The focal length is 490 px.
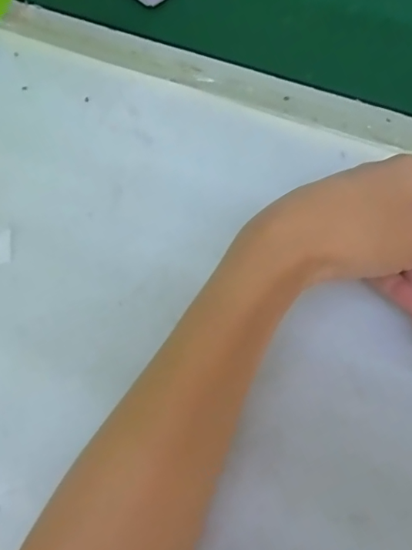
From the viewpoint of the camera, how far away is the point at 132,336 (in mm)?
281

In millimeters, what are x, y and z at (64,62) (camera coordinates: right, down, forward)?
(-103, -155, 349)

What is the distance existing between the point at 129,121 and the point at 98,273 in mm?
107

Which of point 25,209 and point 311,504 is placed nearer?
point 311,504

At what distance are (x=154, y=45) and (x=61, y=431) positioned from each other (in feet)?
0.893

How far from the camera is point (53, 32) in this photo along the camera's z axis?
1.204 feet

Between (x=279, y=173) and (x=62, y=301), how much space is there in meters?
0.151

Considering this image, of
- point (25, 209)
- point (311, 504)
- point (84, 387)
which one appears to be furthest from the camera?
point (25, 209)

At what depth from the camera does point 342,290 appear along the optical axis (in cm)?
26.4

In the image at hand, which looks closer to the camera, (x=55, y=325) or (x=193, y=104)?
(x=55, y=325)

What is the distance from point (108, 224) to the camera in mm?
299

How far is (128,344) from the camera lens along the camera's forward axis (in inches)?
11.02

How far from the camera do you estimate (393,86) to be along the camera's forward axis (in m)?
0.334

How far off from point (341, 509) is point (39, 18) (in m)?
0.391

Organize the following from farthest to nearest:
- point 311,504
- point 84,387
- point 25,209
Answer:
point 25,209 > point 84,387 > point 311,504

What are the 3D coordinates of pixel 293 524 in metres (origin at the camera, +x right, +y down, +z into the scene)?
(0.042, 0.120, 0.243)

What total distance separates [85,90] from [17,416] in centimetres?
21.4

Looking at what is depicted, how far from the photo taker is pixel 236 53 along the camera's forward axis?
349 millimetres

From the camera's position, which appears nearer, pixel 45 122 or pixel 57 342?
pixel 57 342

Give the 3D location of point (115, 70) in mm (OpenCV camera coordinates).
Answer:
(-64, -145, 341)

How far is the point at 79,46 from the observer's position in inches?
14.12

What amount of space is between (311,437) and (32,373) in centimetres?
15.3

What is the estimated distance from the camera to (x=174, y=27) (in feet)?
1.195
